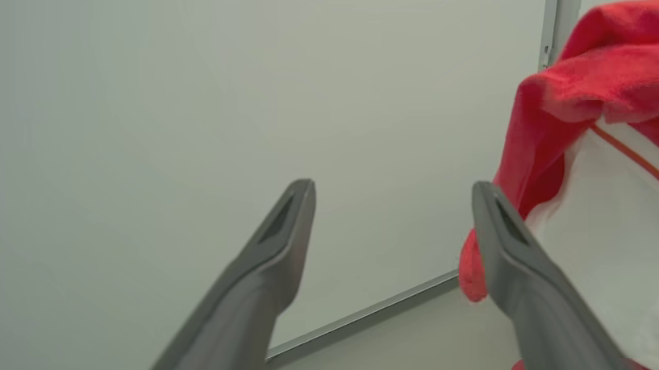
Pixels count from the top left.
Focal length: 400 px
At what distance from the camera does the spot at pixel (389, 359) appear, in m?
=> 0.645 metres.
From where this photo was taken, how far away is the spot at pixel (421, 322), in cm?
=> 70.5 centimetres.
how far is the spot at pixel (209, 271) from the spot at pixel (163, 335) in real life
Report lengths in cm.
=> 11.8 centimetres.
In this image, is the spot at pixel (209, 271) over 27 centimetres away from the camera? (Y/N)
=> Y.
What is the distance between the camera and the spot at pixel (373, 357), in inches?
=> 25.6 inches.
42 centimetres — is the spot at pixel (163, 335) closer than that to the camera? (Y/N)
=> N.
